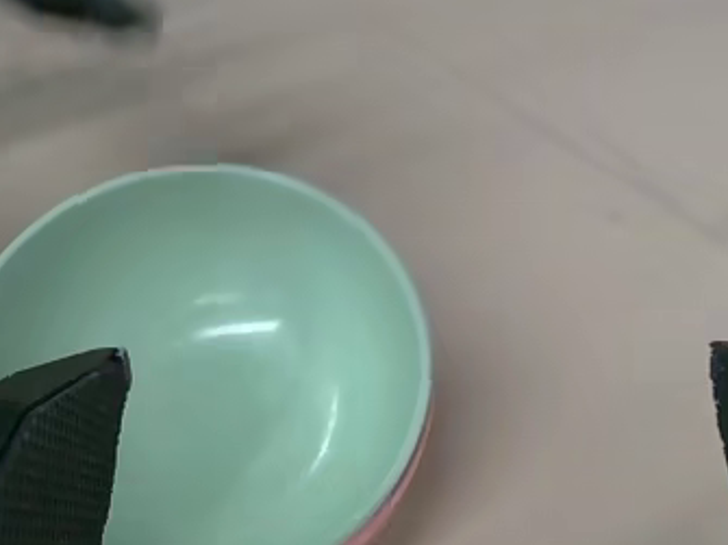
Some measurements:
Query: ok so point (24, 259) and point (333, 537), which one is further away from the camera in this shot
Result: Point (24, 259).
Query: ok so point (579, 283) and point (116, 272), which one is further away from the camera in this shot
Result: Point (579, 283).
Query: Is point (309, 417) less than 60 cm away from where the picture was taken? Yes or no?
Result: Yes.
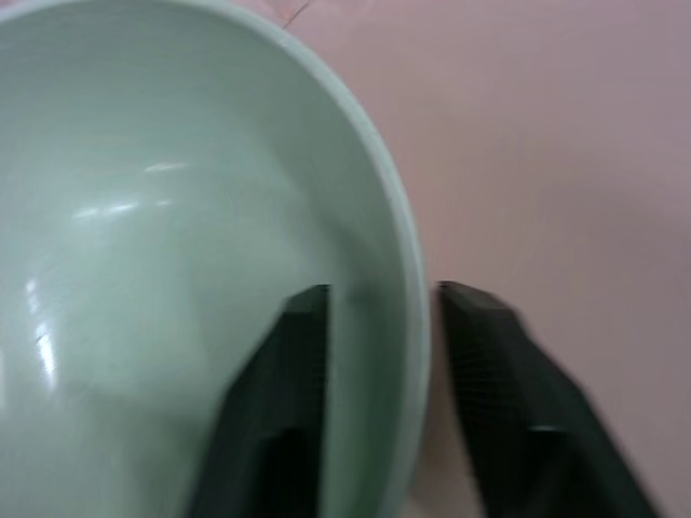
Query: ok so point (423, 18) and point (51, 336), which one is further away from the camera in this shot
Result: Point (423, 18).
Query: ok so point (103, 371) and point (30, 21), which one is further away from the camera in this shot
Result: Point (103, 371).
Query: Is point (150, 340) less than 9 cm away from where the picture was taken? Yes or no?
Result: No.
